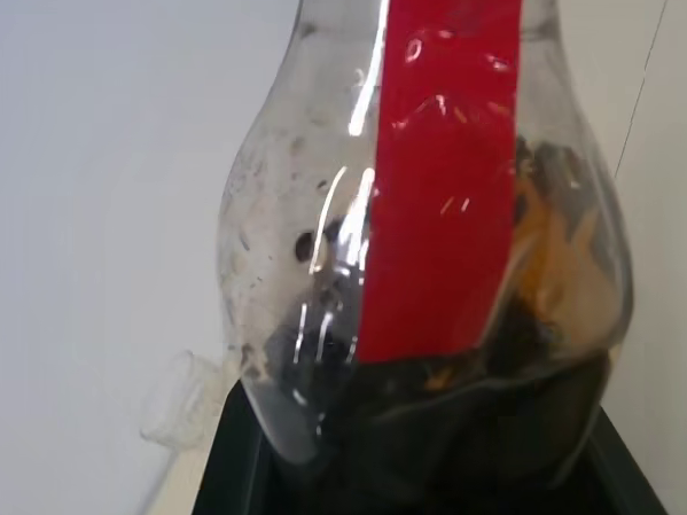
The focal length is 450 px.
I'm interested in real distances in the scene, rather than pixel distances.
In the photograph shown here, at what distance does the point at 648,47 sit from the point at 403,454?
1.261 feet

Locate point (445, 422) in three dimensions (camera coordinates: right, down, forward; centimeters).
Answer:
(1.7, 2.7, 7.3)

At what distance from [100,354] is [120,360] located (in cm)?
2.4

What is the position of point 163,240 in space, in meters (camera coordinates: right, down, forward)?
(-0.203, -0.019, 0.514)

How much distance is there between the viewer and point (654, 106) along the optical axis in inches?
11.64

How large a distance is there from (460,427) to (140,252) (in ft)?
1.65

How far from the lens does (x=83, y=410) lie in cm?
48.5

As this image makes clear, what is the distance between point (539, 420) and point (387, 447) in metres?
0.03

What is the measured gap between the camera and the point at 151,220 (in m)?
0.52

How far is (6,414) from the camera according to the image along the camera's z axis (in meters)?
0.48

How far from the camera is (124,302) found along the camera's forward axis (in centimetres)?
50.3

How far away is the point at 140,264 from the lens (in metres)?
0.51

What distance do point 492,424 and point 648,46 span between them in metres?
0.37

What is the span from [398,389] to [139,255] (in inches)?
19.55

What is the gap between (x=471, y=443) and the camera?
7.5 cm

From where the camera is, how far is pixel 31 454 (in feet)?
1.56

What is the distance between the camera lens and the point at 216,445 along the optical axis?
0.07 meters

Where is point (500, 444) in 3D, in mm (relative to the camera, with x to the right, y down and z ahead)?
(27, 32, 76)
